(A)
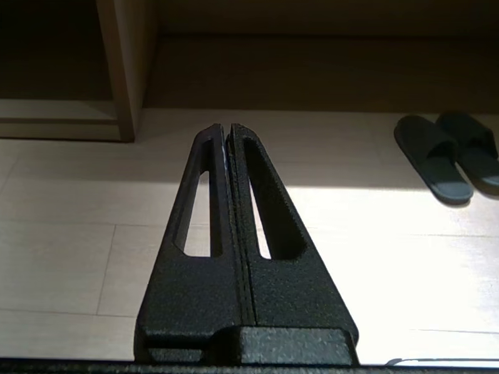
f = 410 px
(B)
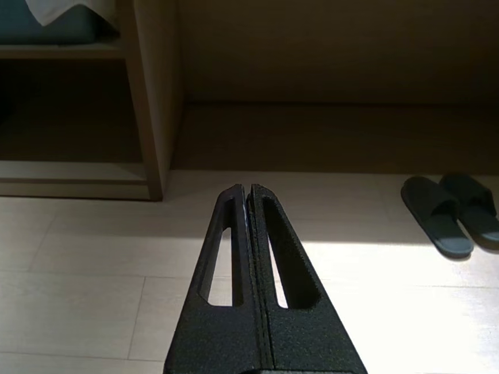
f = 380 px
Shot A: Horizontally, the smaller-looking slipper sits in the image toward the right.
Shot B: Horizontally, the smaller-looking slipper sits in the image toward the right.
